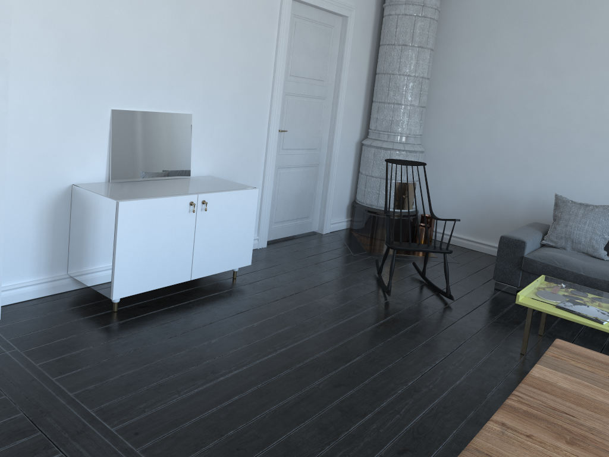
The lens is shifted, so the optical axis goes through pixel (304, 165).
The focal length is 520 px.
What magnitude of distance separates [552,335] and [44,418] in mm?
3209

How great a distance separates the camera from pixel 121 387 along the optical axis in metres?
2.51

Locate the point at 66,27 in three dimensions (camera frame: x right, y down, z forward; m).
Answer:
(-1.48, -0.86, 3.25)

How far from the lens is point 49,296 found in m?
3.43

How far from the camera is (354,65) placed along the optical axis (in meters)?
5.77

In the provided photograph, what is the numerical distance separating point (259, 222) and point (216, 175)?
2.47 ft

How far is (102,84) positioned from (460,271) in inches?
140

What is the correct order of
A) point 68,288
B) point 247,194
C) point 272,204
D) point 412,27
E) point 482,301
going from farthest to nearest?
point 412,27, point 272,204, point 482,301, point 247,194, point 68,288

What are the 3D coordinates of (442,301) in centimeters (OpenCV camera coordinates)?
(109, 107, 412)

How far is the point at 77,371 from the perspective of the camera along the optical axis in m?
2.61

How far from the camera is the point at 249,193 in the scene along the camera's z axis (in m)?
3.97

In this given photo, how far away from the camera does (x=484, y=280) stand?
477cm

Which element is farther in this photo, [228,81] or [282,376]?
[228,81]

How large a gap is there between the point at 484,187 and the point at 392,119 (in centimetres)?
125

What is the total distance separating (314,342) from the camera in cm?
318

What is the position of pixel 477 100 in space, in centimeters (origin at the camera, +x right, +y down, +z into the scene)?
(191, -72, 575)

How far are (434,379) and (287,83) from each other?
9.97 ft

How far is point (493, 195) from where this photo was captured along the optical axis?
568 cm

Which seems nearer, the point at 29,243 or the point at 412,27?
the point at 29,243

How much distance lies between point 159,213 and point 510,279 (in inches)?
117

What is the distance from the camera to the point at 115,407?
2341mm

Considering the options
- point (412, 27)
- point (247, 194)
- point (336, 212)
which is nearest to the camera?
point (247, 194)

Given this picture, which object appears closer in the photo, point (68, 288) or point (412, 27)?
point (68, 288)
